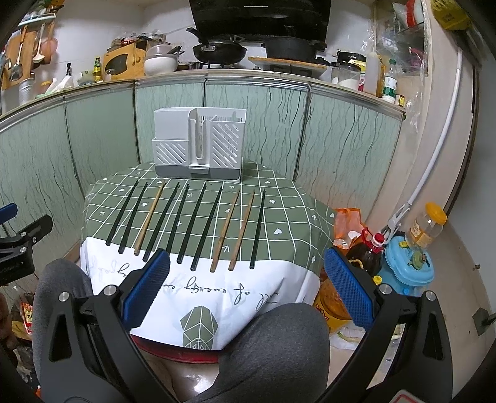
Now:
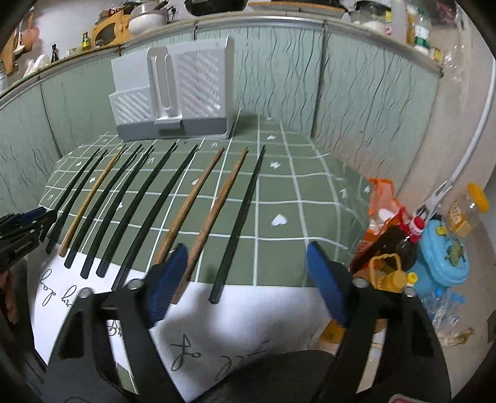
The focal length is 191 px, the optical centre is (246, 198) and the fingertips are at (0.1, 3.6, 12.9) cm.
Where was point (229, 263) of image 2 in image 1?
[256, 251]
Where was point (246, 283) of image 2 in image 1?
[266, 259]
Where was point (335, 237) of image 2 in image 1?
[309, 240]
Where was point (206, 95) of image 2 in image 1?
[228, 153]
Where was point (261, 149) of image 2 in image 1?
[263, 191]
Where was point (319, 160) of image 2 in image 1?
[299, 197]
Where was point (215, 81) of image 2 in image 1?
[235, 145]
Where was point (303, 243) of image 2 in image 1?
[292, 242]
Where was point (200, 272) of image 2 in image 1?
[241, 255]
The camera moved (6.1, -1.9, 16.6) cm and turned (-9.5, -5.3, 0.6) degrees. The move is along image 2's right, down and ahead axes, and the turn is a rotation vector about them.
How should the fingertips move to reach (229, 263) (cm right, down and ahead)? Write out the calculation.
In image 1: (256, 251)
Lens distortion: small
Without the rotation = (256, 251) rotated by (9.5, 5.3, -0.6) degrees = (274, 218)
Disparity in x = 274 - 229 = 45 px
Pixels from centre = 274 - 246 = 28 px
Depth = (focal length · move right - pixels from centre · move ahead) / disparity = (191 · 6.1 - 28 · 16.6) / 45 = (1165.1 - 464.8) / 45 = 700.3 / 45 = 15.6 cm
Right of the camera ≈ -1.4 cm
Down from the camera ≈ 5.6 cm
From the fingertips = (right, down, depth) - fingertips = (-1.4, 5.6, 15.6) - (0.1, 3.6, 12.9) = (-1.5, 2.0, 2.7) cm
Would closing now pinch that exact spot? no
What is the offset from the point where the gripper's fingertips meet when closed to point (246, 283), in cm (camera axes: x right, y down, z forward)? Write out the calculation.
In image 1: (266, 259)
Lens distortion: small
Without the rotation = (266, 259) rotated by (9.5, 5.3, -0.6) degrees = (283, 226)
Disparity in y = 226 - 283 = -57 px
Pixels from centre = 226 - 198 = 28 px
Depth = (focal length · move down - pixels from centre · move ahead) / disparity = (191 · (-1.9) - 28 · 16.6) / (-57) = (-362.9 - 464.8) / (-57) = -827.7 / (-57) = 14.5 cm
Right of the camera ≈ 0.1 cm
Down from the camera ≈ 6.9 cm
From the fingertips = (right, down, depth) - fingertips = (0.1, 6.9, 14.5) - (0.1, 3.6, 12.9) = (0.0, 3.3, 1.6) cm
Would closing now pinch that exact spot? no
